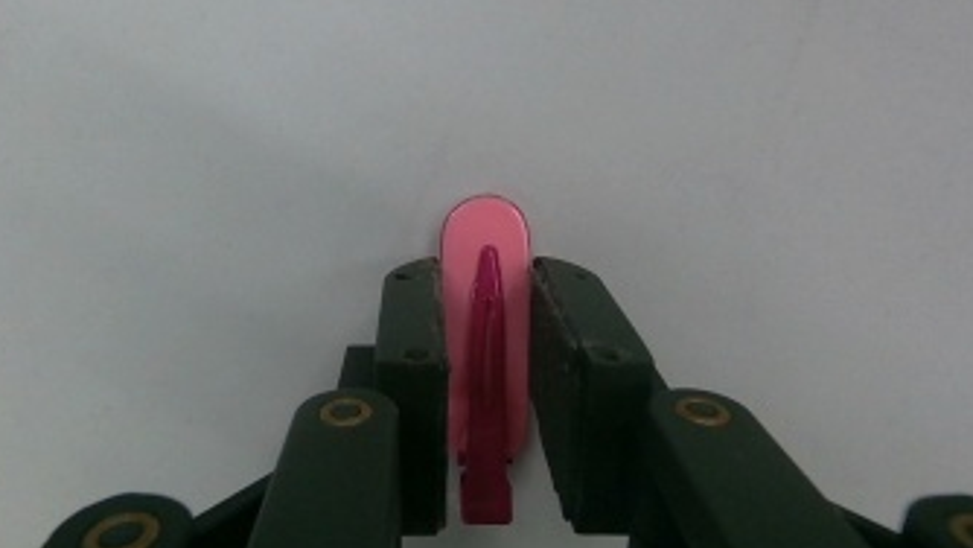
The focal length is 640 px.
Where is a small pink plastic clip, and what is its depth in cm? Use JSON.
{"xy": [485, 354], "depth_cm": 9.1}
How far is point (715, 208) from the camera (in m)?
0.11
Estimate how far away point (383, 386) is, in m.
0.07
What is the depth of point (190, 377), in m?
0.11
